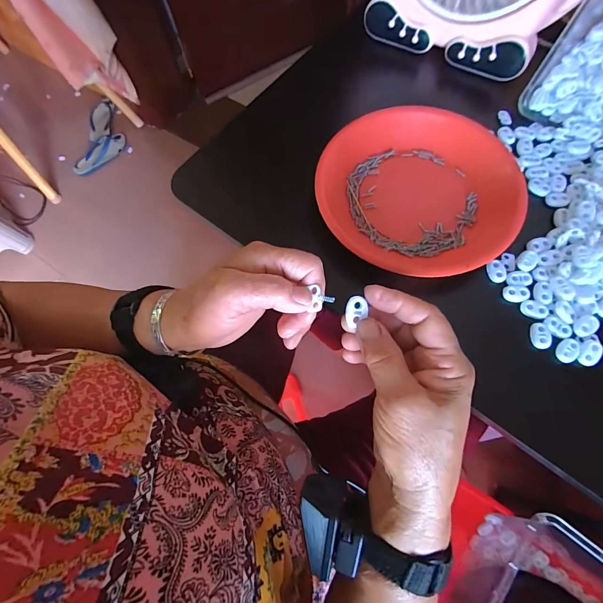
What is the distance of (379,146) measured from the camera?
0.364m

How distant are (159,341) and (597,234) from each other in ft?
1.291

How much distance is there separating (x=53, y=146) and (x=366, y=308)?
191.3 centimetres

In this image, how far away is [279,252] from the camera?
22.6cm

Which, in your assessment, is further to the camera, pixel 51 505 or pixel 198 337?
pixel 198 337

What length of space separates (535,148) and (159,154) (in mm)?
1468

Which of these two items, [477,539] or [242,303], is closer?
[242,303]

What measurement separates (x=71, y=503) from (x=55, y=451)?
3.0cm

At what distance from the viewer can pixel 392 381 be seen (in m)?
0.200

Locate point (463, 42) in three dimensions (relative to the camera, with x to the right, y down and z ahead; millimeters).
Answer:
(187, -299, 386)

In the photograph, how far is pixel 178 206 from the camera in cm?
157.6

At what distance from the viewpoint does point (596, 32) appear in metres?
0.350

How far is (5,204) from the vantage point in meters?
1.262

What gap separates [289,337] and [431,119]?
0.287m

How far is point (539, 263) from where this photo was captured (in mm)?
310

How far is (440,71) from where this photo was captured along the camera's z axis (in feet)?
1.382

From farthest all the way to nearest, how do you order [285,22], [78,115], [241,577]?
[78,115] > [285,22] > [241,577]

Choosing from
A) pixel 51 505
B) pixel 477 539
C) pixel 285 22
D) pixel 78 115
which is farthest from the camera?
pixel 78 115

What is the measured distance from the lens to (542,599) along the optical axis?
44.7cm

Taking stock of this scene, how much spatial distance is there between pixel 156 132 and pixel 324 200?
54.68 inches

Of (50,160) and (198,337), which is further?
(50,160)

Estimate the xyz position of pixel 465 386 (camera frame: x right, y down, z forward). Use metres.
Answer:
(0.099, 0.051, 0.201)

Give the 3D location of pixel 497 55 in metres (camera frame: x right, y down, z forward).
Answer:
(0.219, -0.274, 0.372)
